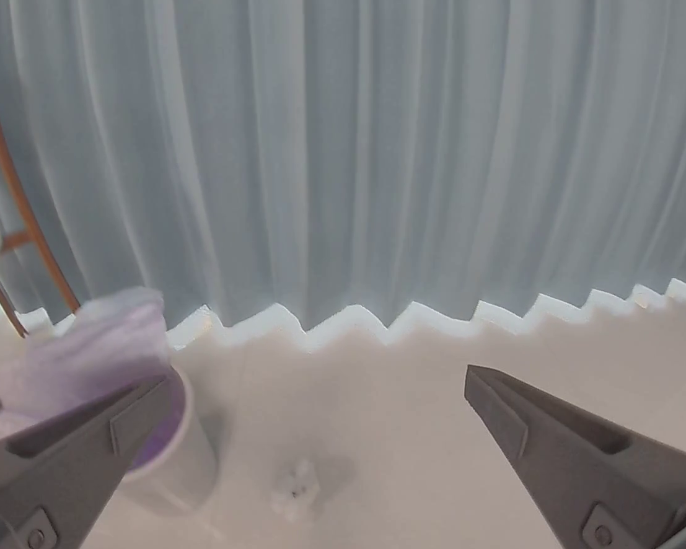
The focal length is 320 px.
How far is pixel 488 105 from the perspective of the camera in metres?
0.52

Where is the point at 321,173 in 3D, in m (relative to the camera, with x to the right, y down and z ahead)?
(-0.039, -0.193, 0.595)

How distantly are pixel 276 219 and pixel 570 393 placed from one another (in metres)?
0.77

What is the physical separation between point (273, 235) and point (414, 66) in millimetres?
470

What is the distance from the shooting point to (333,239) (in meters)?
0.71

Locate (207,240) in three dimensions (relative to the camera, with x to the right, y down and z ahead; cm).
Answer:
(-28.4, -6.8, 63.9)

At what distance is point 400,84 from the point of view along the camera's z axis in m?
0.50

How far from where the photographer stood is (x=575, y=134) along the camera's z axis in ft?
1.79

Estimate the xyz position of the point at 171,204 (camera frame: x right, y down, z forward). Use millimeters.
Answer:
(-392, -151, 660)

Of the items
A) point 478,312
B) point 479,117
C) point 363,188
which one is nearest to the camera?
point 479,117

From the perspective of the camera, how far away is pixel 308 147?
0.54m

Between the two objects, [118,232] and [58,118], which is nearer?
[58,118]

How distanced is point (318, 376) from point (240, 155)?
515 mm

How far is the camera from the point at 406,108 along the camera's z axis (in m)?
0.52

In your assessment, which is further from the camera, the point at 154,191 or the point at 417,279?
the point at 417,279

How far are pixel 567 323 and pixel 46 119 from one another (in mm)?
1365

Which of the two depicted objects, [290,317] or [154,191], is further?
[290,317]

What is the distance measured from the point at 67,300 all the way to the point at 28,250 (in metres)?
0.23

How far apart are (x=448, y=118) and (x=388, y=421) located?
60.4 cm

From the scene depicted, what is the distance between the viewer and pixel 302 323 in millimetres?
800

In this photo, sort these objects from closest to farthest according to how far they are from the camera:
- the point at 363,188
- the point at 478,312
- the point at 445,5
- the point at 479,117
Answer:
the point at 445,5 → the point at 479,117 → the point at 363,188 → the point at 478,312

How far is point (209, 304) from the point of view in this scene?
2.779 feet

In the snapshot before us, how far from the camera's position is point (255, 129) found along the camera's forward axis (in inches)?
23.47
